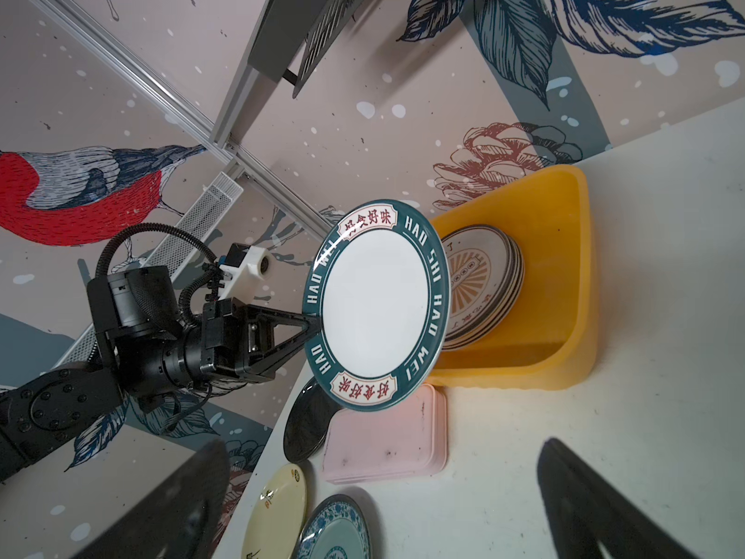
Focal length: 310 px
**What side-to-side motion aligns the claw with the pink box at (390, 443) (m)?**
right by 0.010

**Ignoring left-right and up-down, how far ahead of the fingers along the approach axis is the teal plate at (334, 536) (m)? Number only.**
0.148

**Does the yellow plastic bin at (548, 226) lie on the left-hand or right-hand side of the gripper?**
right

